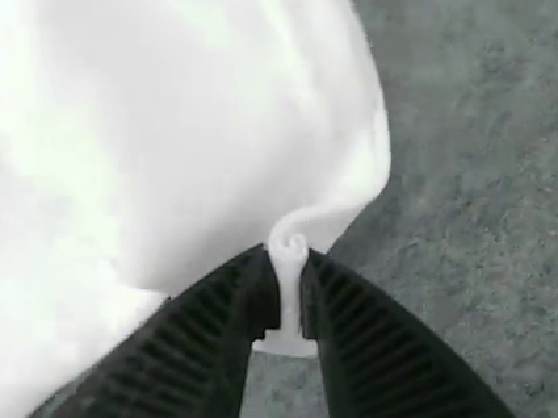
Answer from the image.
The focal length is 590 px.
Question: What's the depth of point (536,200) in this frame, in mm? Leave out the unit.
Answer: 154

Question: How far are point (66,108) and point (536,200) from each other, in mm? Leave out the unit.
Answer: 117

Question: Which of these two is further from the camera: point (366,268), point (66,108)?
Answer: point (366,268)

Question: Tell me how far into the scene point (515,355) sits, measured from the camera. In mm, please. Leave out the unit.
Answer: 163

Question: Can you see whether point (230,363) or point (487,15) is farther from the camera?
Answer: point (487,15)

